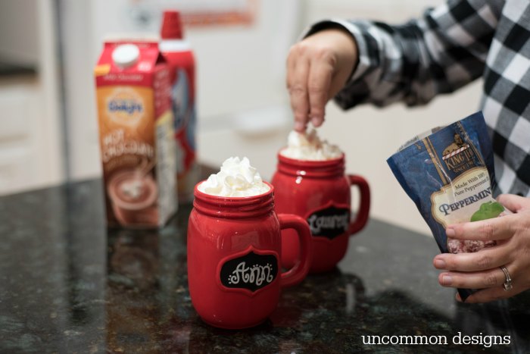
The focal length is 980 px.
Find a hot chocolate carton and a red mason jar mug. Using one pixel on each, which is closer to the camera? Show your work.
Hot chocolate carton: at (135, 133), depth: about 121.4 cm
Red mason jar mug: at (241, 258), depth: about 93.2 cm
Compare the depths: 93.2 < 121.4
Closer to the camera: red mason jar mug
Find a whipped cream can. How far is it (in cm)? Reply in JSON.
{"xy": [182, 101], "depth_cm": 130.8}
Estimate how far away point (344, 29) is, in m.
1.20
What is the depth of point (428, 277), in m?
1.09
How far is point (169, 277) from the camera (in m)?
1.08
